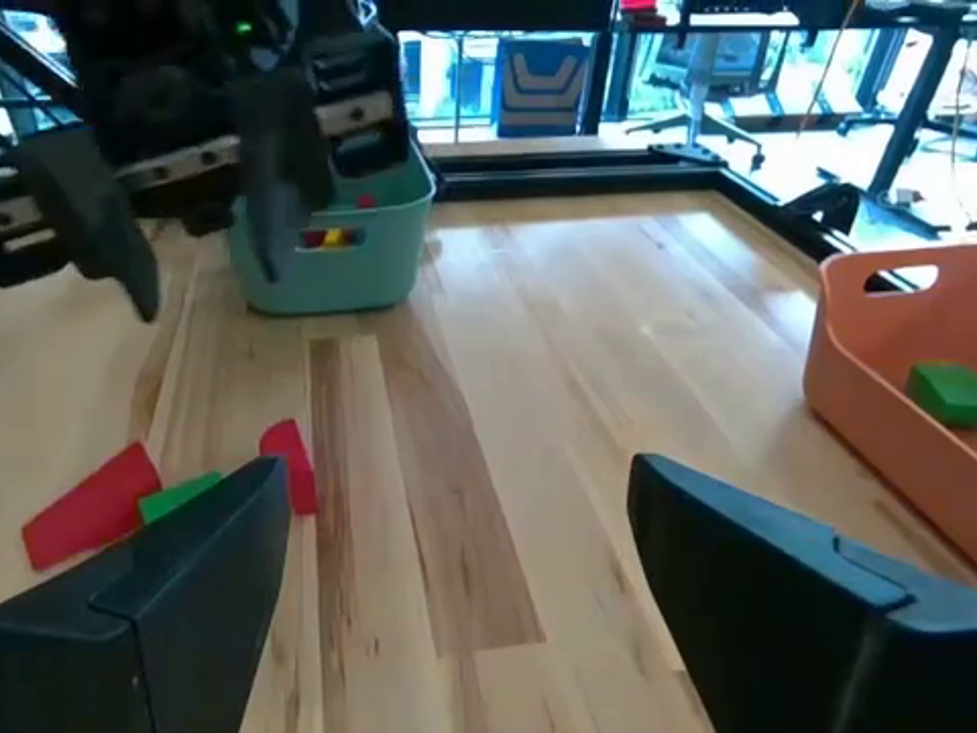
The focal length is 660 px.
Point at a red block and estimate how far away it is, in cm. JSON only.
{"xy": [92, 518], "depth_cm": 29.4}
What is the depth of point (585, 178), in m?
0.644
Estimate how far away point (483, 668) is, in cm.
25.3
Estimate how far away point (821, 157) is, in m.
3.235
